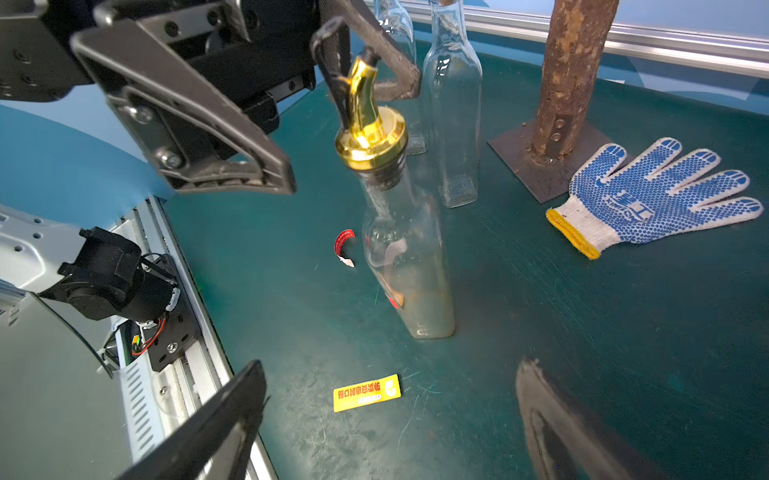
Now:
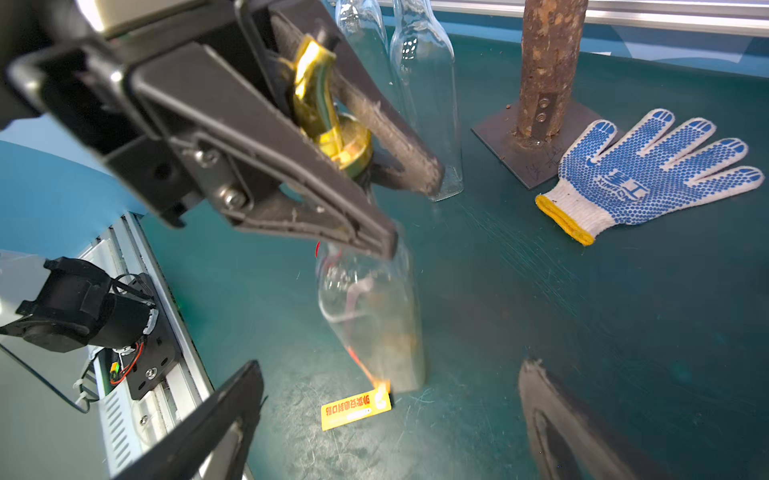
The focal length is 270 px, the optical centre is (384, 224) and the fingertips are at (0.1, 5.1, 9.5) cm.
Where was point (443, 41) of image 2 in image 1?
[474, 62]
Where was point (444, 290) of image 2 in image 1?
[455, 290]
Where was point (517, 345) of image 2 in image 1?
[522, 345]
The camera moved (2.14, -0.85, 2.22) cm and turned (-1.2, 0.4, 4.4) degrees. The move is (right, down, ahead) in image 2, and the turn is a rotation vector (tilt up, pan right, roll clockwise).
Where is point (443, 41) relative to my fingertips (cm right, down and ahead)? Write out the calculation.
In image 1: (474, 62)
Lens distortion: small
With the camera's turn undone = (474, 62) rotated by (1.2, -0.4, -4.4) degrees = (460, 48)
Parallax in x = 460 - 443 = 17 px
Pixels from centre = 460 - 384 = 76 px
Depth = (focal length * move right - pixels from centre * move ahead) / parallax = (270 * 2.14 - 76 * 2.22) / 17 = (577.8 - 168.72) / 17 = 409.08 / 17 = 24.1 cm
Right of the camera: about 5.3 cm
Down from the camera: about -15.2 cm
Offset = (right, down, depth) - fingertips = (5.3, -15.2, 24.1) - (0.1, 5.1, 9.5) = (5.2, -20.3, 14.6) cm
If I closed now, would that point be between the fingertips? no
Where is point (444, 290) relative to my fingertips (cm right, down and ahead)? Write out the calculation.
In image 1: (455, 290)
Lens distortion: small
With the camera's turn undone = (455, 290) rotated by (1.2, -0.4, -4.4) degrees = (457, 278)
Parallax in x = 457 - 444 = 13 px
Pixels from centre = 457 - 384 = 73 px
Depth = (focal length * move right - pixels from centre * move ahead) / parallax = (270 * 2.14 - 73 * 2.22) / 13 = (577.8 - 162.06) / 13 = 415.74 / 13 = 32.0 cm
Right of the camera: about 7.1 cm
Down from the camera: about 7.3 cm
Offset = (right, down, depth) - fingertips = (7.1, 7.3, 32.0) - (0.1, 5.1, 9.5) = (7.0, 2.2, 22.5) cm
If I closed now, would that point be between the fingertips? no
